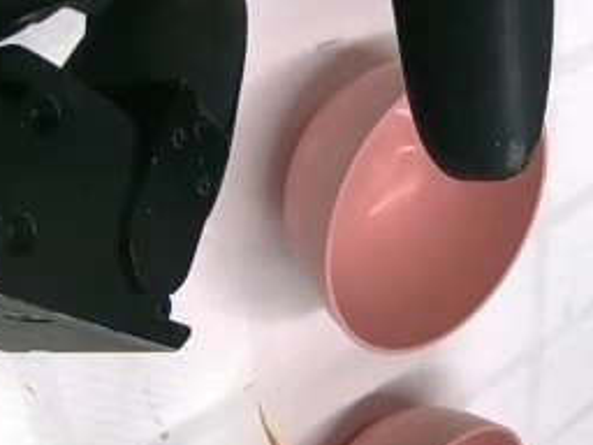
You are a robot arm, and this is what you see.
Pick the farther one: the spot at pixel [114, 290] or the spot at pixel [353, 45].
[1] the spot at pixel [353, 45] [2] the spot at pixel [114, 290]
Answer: [1] the spot at pixel [353, 45]
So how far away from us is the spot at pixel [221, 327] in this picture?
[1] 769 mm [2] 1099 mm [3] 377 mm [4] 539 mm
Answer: [3] 377 mm
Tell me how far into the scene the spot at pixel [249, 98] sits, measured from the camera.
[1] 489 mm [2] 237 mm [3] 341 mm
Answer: [3] 341 mm
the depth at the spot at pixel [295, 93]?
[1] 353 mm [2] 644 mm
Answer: [1] 353 mm
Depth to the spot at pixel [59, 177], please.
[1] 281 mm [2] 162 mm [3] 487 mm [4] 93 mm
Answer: [4] 93 mm
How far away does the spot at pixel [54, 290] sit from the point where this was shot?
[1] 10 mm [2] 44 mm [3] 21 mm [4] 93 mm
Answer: [4] 93 mm
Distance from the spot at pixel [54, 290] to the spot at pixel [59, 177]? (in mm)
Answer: 11 mm
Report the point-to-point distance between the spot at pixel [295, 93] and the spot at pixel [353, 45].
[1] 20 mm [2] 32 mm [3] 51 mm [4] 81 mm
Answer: [2] 32 mm
